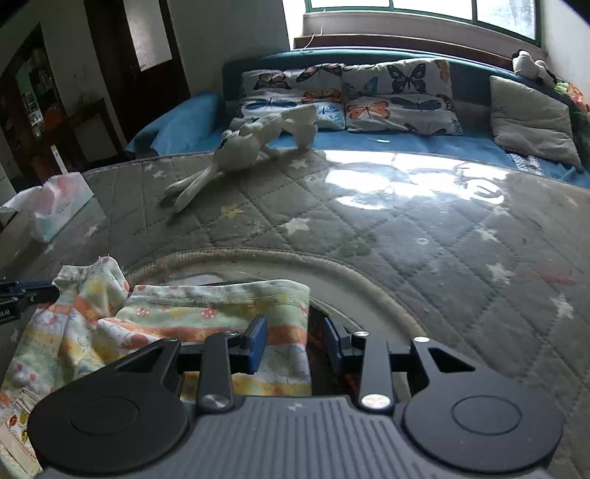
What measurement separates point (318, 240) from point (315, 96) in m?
1.300

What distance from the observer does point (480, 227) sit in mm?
211

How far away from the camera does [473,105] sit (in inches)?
42.27

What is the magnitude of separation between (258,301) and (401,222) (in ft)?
0.460

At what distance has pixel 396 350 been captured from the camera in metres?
0.087

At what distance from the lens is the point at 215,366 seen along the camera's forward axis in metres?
0.072

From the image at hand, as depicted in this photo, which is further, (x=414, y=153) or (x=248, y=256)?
(x=414, y=153)

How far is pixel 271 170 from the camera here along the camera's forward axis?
1.047 feet

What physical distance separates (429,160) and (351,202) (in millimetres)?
139

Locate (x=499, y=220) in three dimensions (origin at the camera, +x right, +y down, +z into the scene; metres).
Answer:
(0.202, -0.035, 0.214)

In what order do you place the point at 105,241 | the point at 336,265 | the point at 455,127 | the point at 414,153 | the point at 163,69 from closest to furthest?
the point at 336,265, the point at 105,241, the point at 414,153, the point at 455,127, the point at 163,69

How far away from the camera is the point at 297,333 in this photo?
163 mm

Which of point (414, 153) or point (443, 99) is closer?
point (414, 153)

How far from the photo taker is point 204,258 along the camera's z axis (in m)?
0.230

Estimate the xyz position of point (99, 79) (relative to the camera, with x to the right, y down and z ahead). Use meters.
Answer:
(-1.656, -1.507, 1.527)

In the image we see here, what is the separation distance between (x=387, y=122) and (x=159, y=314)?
48.34 inches

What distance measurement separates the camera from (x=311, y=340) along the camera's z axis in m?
0.170

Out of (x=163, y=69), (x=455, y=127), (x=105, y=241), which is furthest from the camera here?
(x=163, y=69)

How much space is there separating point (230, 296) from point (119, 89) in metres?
2.573

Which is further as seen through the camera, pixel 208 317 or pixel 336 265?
pixel 336 265

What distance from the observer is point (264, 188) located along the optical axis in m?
0.293

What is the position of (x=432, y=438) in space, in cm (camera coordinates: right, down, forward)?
(2.7, 3.5, 3.9)

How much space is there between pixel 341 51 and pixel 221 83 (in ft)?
2.653
